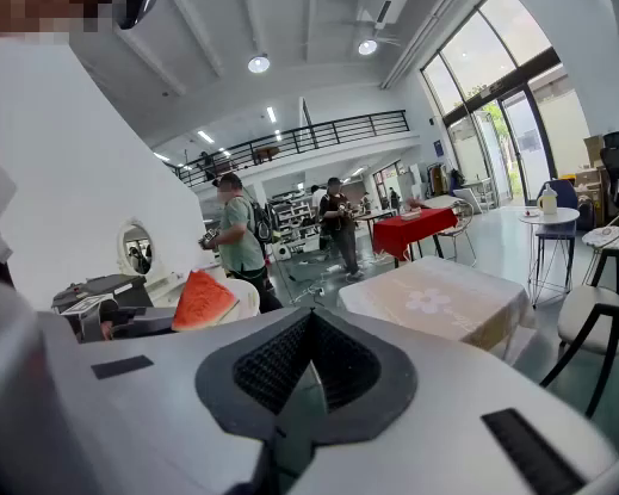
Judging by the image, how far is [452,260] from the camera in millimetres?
2003

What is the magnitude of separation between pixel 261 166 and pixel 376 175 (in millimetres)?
5799

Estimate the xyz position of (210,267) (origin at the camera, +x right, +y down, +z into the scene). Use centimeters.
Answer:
(-156.8, 35.5, 270.4)

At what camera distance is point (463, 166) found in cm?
350.8

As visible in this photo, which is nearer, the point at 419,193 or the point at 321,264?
the point at 321,264

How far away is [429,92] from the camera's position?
3264 mm

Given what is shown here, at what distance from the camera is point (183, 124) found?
4.57 metres

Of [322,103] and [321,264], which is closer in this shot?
[321,264]

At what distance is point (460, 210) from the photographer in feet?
11.33

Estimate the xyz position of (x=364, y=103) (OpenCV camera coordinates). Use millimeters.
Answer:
(1751, -4489, 4458)

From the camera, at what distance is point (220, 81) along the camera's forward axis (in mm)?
4001

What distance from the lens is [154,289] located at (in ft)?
5.59

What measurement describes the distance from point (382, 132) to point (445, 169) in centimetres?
222.2

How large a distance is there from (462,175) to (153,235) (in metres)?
6.04

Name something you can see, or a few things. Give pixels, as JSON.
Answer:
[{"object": "watermelon", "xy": [205, 301]}]

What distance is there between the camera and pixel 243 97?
4.39 meters

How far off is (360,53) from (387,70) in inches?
66.12

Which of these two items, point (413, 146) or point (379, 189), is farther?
point (379, 189)
